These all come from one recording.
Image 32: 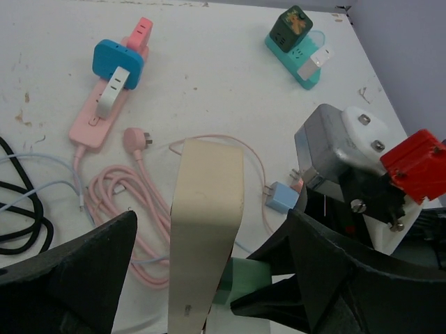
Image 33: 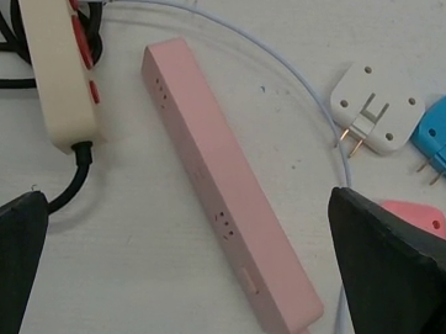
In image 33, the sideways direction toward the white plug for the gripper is right.
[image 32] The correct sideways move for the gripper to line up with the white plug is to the left.
